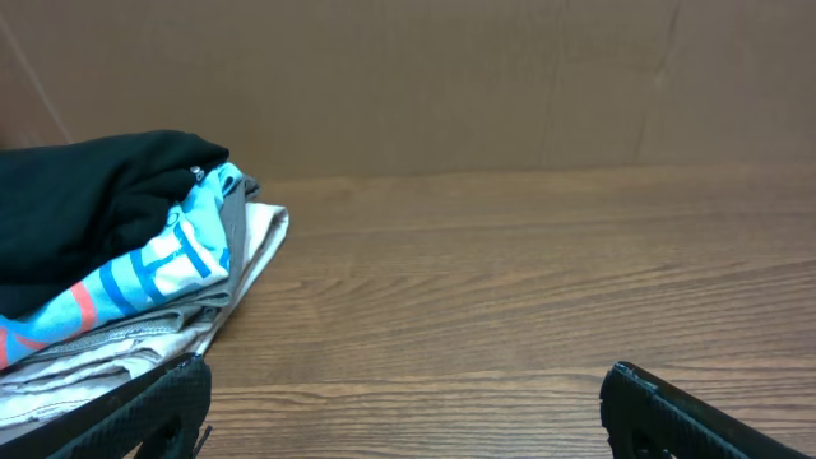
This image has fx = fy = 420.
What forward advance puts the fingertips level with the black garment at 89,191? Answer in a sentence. Counting only the direction the gripper points, the black garment at 89,191 is ahead of the jaw tips by 19.8cm.
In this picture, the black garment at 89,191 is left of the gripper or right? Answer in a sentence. For alignment with the black garment at 89,191, the direction of travel is left.
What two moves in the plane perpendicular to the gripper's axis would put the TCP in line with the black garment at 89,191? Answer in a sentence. To center the black garment at 89,191 on the tool axis, the gripper moves 22.3cm to the left and 2.9cm down.
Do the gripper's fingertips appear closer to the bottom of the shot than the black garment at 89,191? Yes.
